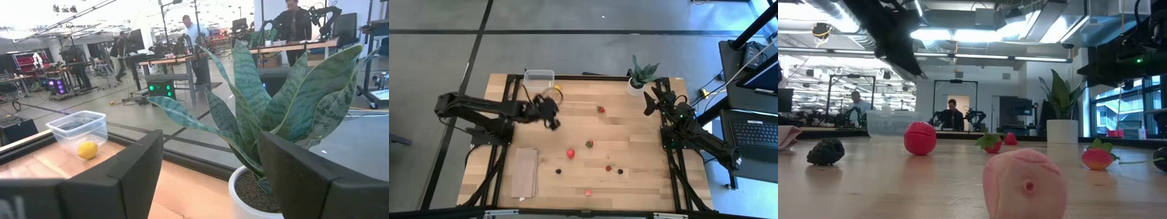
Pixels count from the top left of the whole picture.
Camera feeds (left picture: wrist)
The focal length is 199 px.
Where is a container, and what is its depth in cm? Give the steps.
Position in the image: (78, 130)
Opposite edges: (57, 140), (105, 123)
Apparent size = √((105 − 57)² + (140 − 123)²) = 51 px
Real size ≈ 14.8 cm
Distance = focal length × real size ÷ apparent size = 199 × 14.8 ÷ 51 = 57.7 cm
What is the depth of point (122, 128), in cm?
296.9
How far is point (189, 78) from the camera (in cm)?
340.2
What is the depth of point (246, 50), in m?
0.25
